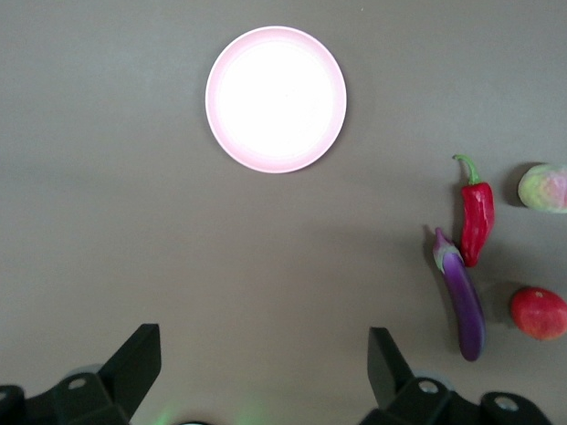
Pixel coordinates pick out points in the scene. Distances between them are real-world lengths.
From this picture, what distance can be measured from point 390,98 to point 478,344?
16.66 inches

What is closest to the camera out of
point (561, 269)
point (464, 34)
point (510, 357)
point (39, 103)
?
point (464, 34)

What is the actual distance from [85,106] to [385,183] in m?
0.470

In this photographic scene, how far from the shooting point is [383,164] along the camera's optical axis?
1.764 ft

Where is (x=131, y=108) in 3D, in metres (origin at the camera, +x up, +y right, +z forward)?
(0.155, -0.227, 0.530)

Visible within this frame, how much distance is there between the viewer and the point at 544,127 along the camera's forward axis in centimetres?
51.6

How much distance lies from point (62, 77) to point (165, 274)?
0.338 m

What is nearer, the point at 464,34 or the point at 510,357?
the point at 464,34

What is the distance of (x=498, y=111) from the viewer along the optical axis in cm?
51.3

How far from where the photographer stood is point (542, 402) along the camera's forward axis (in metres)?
0.635

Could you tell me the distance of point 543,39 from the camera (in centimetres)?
48.7

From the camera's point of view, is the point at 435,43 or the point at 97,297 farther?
the point at 97,297

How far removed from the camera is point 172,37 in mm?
503

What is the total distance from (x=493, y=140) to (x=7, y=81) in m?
0.729

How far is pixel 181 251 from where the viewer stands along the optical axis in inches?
23.02

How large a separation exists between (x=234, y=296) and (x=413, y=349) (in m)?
0.328

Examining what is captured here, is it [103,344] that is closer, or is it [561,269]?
[561,269]

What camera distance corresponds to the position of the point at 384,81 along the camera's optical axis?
0.508 m

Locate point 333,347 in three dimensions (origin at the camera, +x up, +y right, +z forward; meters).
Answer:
(-0.239, 0.089, 0.621)

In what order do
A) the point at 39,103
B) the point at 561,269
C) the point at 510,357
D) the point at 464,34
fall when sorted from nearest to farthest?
the point at 464,34
the point at 39,103
the point at 561,269
the point at 510,357

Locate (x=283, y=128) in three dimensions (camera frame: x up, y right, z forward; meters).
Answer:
(0.123, 0.000, 0.518)

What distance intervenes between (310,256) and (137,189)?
0.297 metres

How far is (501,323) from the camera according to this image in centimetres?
59.9
